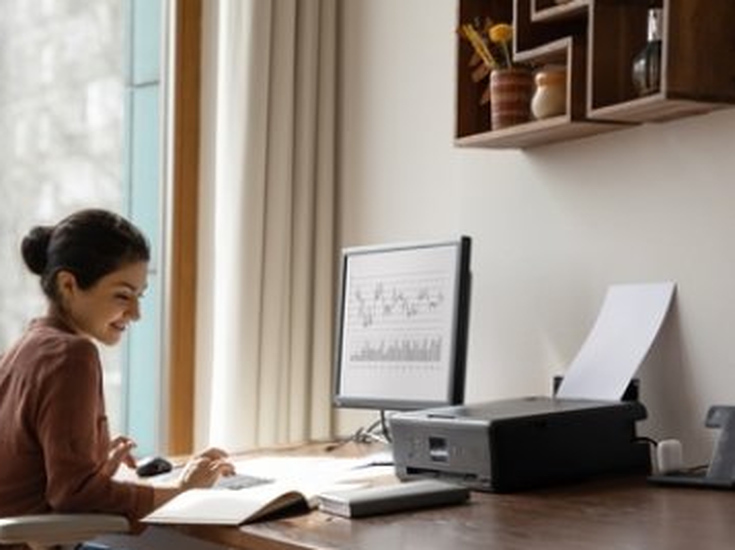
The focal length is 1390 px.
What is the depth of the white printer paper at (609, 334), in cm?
238.9
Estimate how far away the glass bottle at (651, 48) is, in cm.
225.8
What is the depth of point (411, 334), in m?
2.715
